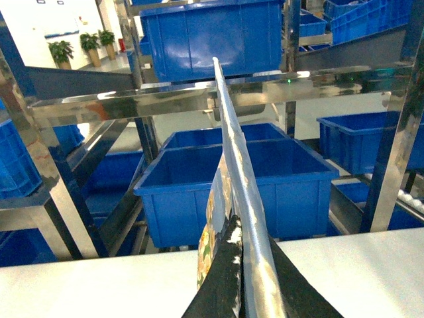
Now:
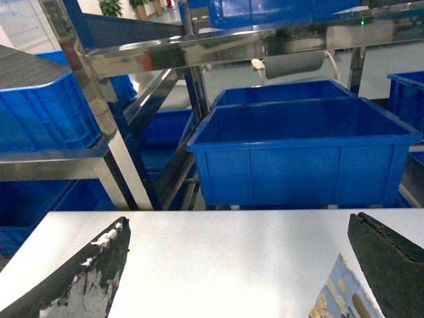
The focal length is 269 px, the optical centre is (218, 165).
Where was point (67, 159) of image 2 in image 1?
[2, 210]
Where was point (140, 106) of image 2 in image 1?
[87, 150]
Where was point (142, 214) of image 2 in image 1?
[85, 264]
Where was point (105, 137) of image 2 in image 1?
[47, 184]
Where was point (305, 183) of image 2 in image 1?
hidden
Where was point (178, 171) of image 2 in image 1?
[127, 214]
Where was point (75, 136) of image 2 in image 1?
[12, 185]
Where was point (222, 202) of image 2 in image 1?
[170, 243]
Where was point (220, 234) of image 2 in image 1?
[168, 276]
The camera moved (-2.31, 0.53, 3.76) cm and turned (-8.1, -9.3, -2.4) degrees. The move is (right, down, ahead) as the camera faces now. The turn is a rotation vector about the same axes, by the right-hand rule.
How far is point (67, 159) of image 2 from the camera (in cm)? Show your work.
Same point in image 1: (2, 210)
Lens distortion: small
With the camera's turn undone = (2, 210) rotated by (8.1, 9.3, 2.4) degrees = (67, 162)
Shift in y = 162 - 159 = 3 px, too small to triangulate
Estimated depth: about 58.3 cm
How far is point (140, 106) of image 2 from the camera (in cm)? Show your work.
Same point in image 1: (87, 150)
Lens distortion: small
With the camera's turn undone = (87, 150) rotated by (8.1, 9.3, 2.4) degrees = (137, 109)
Shift in x = 137 - 140 = -3 px, too small to triangulate
Estimated depth: about 75.2 cm
